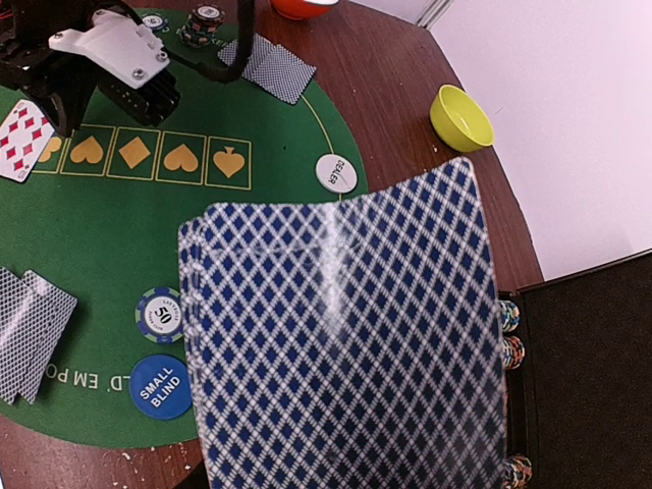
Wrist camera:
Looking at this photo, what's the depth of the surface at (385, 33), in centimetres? 55.7 cm
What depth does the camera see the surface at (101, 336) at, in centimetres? 20.8 cm
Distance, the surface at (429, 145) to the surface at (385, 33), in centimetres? 26.8 cm
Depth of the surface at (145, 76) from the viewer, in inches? 6.6 in
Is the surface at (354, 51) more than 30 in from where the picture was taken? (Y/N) N
